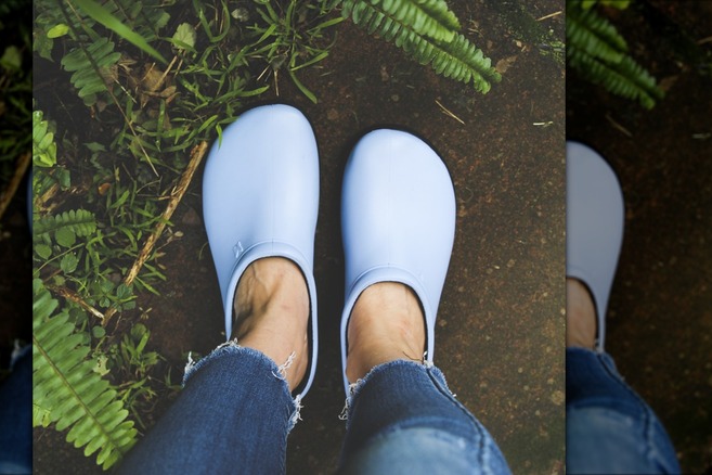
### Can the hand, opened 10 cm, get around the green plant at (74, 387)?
Yes.

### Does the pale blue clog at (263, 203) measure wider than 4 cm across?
Yes.

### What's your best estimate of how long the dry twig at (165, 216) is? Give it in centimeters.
17.9 cm.

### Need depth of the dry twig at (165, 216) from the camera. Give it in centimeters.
68.7 cm.

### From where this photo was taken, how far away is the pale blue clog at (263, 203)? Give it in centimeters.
74.2 cm.

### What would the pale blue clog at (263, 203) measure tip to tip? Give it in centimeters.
27.1 cm.

